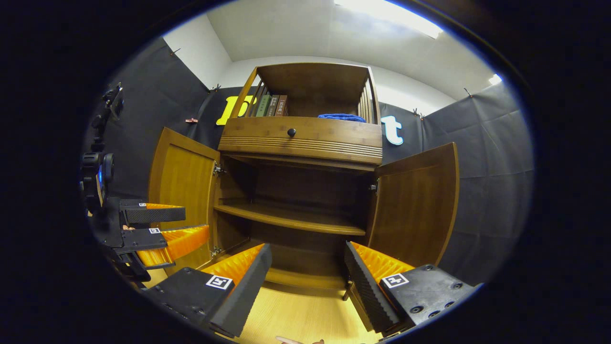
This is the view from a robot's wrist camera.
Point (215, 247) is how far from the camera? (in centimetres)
approximately 45.9 centimetres
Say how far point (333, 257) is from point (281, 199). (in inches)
approximately 17.6 inches
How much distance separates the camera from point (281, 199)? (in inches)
approximately 31.1 inches
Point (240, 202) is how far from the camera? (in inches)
approximately 26.0 inches
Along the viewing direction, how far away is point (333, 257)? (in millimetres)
approximately 689 millimetres
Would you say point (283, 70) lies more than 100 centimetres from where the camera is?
no
